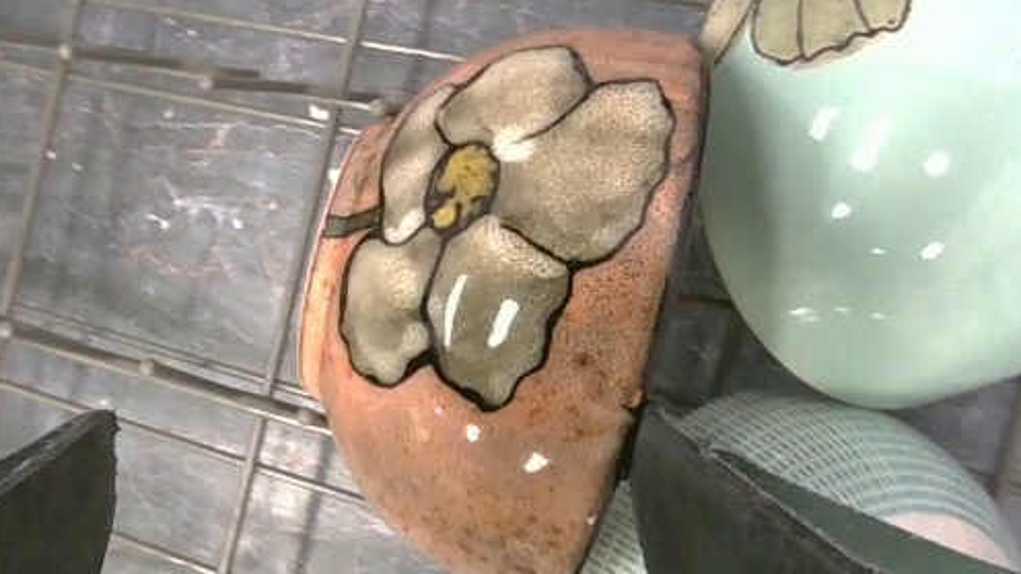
How long is the tan bowl @ (540,208) please? Answer in a sentence. In the real world, the longest dimension of the tan bowl @ (540,208) is about 4.0 inches.
What is the depth value of the dish rack @ (17,54)? Answer in a sentence. The z-distance from the camera to the dish rack @ (17,54) is 14.5 inches.
